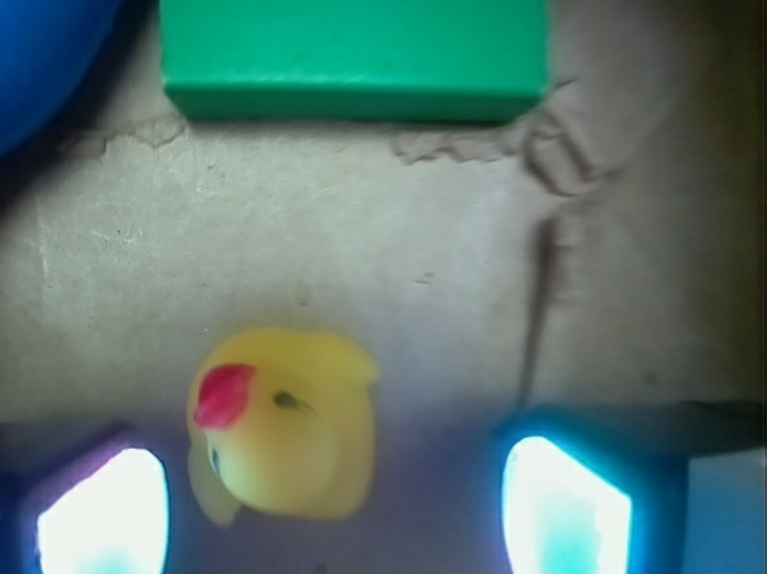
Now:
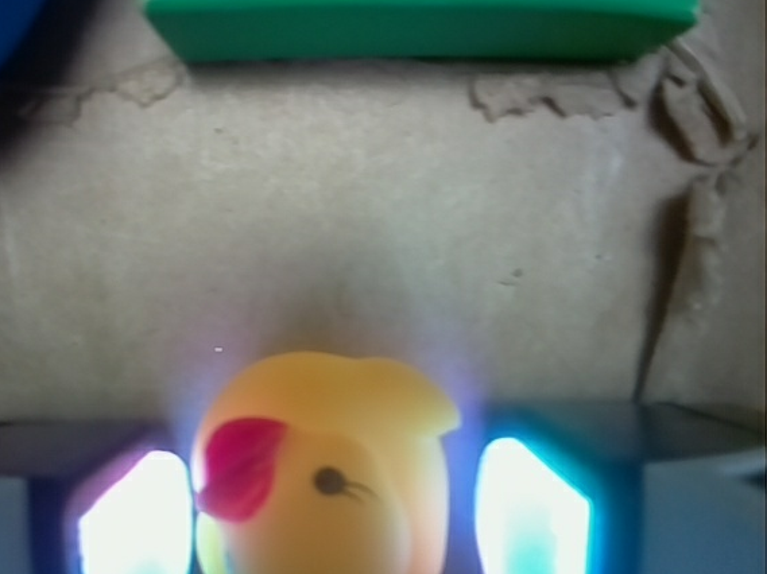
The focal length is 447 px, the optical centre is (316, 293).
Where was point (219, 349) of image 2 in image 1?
[206, 330]
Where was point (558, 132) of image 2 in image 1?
[457, 173]
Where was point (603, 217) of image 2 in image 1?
[491, 234]
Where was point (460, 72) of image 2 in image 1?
[387, 129]
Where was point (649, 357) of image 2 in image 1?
[532, 339]
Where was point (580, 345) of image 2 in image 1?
[478, 328]
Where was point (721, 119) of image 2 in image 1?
[580, 162]
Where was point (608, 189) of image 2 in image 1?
[494, 214]
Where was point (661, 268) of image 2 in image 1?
[537, 272]
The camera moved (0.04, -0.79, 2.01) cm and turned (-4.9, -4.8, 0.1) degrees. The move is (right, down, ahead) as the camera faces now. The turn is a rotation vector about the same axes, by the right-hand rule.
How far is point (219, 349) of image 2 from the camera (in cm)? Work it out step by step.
Same point in image 1: (206, 330)
Lens distortion: small
Corrected for the turn = (206, 330) rotated by (4.9, 4.8, -0.1) degrees = (245, 292)
Shift in y = 292 - 349 = -57 px
Pixels from centre = 292 - 293 = -1 px
Depth = (focal length · move down - pixels from centre · move ahead) / shift = (447 · (-0.79) - (-1) · 2.01) / (-57) = (-353.13 - (-2.01)) / (-57) = -351.12 / (-57) = 6.2 cm
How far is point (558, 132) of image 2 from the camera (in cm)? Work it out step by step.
Same point in image 1: (457, 173)
Lens distortion: too large to triangulate
Depth by eye ≈ 5.9 cm
